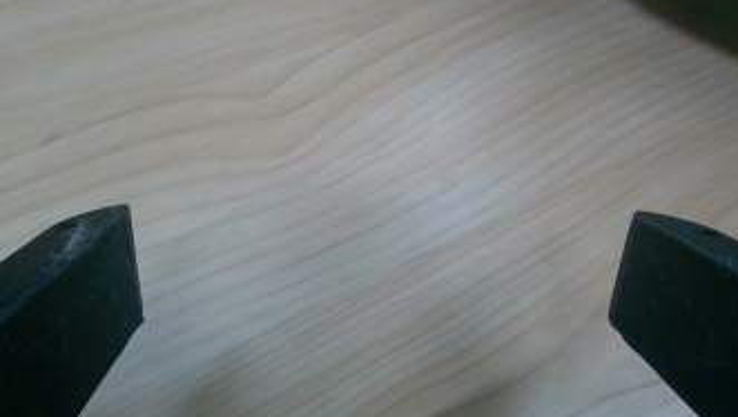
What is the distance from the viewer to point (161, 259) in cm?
12.9

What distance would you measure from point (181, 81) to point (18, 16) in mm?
74

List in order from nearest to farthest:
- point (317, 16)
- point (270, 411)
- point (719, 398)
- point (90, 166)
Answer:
point (719, 398) → point (270, 411) → point (90, 166) → point (317, 16)

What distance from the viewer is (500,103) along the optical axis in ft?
0.537

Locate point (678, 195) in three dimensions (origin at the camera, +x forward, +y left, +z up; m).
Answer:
(0.150, -0.091, 0.004)

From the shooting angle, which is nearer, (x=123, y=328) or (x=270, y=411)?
(x=123, y=328)

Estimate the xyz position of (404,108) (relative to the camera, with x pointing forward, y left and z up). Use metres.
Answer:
(0.161, -0.011, 0.033)

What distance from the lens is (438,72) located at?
0.557ft

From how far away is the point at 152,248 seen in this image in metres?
0.130

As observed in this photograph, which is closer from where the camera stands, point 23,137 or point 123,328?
point 123,328

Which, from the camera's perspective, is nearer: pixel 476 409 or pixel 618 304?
pixel 618 304

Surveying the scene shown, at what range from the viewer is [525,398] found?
0.118m

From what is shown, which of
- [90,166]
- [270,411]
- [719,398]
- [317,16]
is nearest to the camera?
[719,398]

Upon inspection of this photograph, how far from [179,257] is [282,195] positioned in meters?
0.034

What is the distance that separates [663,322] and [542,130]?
0.094m

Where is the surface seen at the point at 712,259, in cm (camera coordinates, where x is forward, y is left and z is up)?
(6.7, -4.5, -0.7)

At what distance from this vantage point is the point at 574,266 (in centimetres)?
13.6

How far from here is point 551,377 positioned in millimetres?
121

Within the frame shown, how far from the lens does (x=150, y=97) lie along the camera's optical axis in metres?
0.155

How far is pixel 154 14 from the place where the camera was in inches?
6.88

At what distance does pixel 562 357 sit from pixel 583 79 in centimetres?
9.8

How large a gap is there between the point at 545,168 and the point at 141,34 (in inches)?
5.75

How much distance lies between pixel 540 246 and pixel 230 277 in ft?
0.282
